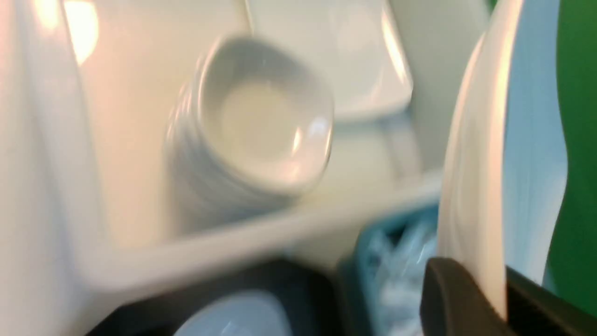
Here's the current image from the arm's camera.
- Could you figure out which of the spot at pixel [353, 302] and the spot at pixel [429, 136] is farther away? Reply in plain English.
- The spot at pixel [429, 136] lies farther out.
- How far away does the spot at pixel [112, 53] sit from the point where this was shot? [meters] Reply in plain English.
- 0.440 meters.
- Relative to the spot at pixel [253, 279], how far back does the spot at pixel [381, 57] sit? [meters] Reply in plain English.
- Close to 0.149 meters.
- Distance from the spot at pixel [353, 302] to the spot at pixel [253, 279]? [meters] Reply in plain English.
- I get 0.127 meters.
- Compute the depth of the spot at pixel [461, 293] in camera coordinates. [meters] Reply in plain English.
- That's 0.089 meters.
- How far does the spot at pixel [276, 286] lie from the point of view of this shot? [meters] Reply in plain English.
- About 0.474 meters from the camera.
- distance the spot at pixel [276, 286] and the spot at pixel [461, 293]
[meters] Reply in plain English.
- Approximately 0.404 meters.
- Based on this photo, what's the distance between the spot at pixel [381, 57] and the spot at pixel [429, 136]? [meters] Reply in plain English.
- Somewhere around 0.137 meters.
